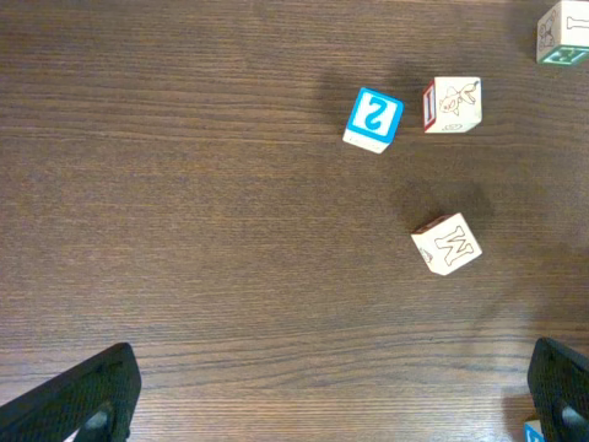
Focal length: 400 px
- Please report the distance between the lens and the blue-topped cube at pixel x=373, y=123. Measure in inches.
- 10.0 in or so.
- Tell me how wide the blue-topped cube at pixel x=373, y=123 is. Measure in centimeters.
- Probably around 3.0 cm.
